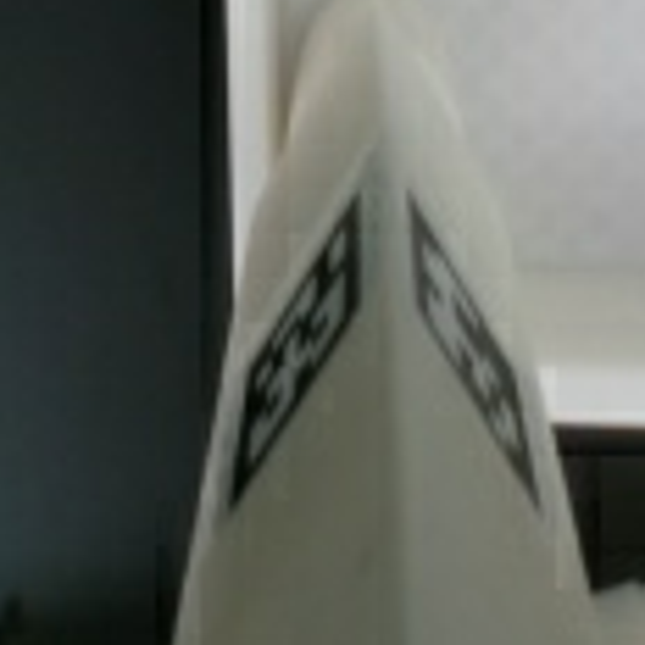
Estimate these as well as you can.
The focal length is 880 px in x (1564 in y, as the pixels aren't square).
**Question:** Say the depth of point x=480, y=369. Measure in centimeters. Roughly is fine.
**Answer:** Approximately 10 cm

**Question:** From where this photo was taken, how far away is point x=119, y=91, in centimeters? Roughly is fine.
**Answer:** Approximately 18 cm

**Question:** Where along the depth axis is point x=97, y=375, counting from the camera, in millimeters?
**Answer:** Approximately 199 mm

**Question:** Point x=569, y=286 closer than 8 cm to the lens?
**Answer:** Nope

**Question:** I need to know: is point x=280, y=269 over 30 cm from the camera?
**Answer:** Nope

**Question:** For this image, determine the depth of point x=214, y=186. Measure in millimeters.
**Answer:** Approximately 186 mm

